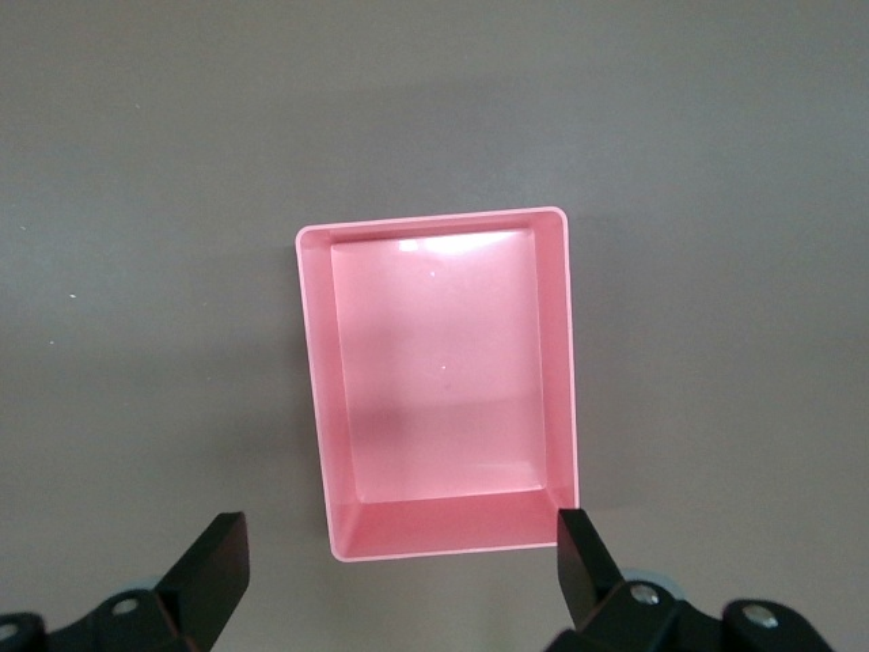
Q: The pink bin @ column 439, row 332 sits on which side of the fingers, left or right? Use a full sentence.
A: In this image, the pink bin sits on the gripper's right.
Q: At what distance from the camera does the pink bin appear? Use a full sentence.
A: The pink bin has a depth from the camera of 57.5 centimeters.
